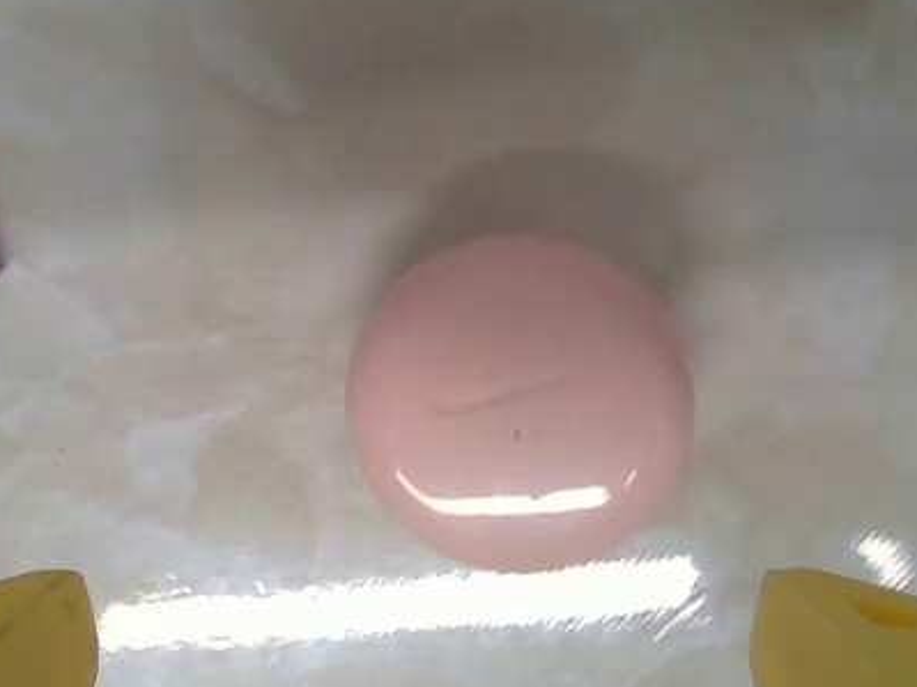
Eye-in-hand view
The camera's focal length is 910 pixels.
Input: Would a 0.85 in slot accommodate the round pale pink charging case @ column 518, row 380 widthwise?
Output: Nope.
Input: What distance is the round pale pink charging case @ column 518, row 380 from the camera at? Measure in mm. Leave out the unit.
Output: 123
